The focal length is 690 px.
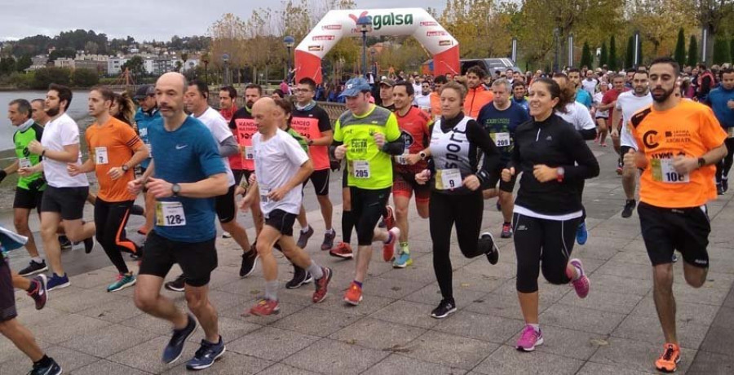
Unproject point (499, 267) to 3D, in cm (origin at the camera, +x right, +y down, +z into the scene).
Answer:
(130, 79, 675)

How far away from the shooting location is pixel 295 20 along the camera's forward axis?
187ft

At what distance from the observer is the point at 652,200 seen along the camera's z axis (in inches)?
171

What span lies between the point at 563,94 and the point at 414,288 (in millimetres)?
2298

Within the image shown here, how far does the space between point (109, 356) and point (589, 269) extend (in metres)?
4.34

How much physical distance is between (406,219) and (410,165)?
1.82 feet

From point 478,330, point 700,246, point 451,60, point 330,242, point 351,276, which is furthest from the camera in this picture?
point 451,60

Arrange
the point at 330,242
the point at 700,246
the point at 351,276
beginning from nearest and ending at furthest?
the point at 700,246 < the point at 351,276 < the point at 330,242

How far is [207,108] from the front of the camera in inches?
255

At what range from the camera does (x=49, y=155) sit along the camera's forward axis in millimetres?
6473

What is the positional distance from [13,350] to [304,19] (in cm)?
5295

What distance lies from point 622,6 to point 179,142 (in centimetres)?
4493

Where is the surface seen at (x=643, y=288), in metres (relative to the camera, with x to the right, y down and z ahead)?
(2.36, 0.87, 5.90)

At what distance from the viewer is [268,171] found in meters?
5.52

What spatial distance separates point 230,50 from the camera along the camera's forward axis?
2489 inches

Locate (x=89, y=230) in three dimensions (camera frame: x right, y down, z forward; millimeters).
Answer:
(-2818, 434, 6996)

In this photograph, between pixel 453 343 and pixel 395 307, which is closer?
pixel 453 343

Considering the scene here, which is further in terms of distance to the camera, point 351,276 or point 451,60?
point 451,60

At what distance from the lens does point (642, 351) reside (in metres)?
4.46

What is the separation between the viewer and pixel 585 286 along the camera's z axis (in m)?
5.05

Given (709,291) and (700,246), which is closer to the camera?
(700,246)

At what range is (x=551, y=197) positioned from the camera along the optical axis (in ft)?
14.7

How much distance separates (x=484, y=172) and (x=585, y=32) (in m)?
36.5
